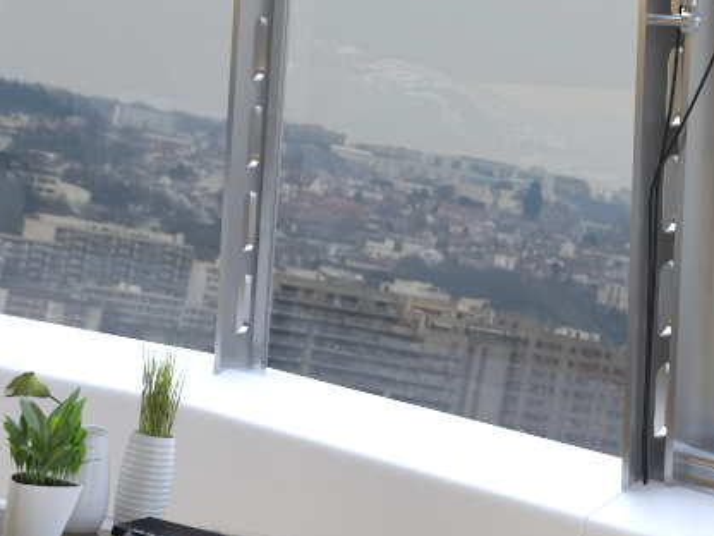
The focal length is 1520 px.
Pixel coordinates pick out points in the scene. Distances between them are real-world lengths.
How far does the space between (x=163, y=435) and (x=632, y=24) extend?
172 centimetres

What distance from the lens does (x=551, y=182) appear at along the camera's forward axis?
14.9 ft

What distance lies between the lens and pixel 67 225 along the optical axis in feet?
18.0

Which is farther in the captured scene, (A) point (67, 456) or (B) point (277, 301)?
(B) point (277, 301)

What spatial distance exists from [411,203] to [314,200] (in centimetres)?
42

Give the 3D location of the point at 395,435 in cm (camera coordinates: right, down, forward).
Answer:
(12, 51, 463)

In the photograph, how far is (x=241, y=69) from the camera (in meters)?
4.94

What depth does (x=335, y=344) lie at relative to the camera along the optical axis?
5.23 meters

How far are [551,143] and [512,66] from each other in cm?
26

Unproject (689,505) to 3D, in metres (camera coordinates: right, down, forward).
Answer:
(0.89, 0.64, 4.07)

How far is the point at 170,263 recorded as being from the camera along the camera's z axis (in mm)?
5449

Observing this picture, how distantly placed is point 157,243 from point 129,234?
0.10 meters

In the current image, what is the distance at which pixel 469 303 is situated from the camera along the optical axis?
482cm

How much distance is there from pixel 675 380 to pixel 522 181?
0.83 m

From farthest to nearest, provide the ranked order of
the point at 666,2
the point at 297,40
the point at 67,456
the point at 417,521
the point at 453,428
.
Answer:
the point at 297,40 → the point at 453,428 → the point at 417,521 → the point at 666,2 → the point at 67,456

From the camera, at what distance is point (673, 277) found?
13.3 feet

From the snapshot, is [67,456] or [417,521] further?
[417,521]

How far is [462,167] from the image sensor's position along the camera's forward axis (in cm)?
474

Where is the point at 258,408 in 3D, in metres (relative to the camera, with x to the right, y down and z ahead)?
(-0.31, 0.44, 4.90)

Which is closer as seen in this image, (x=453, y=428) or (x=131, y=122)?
(x=453, y=428)

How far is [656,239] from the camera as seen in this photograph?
405 centimetres

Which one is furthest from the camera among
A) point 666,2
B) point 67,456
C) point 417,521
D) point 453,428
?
point 453,428

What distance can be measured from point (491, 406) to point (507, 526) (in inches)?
28.2
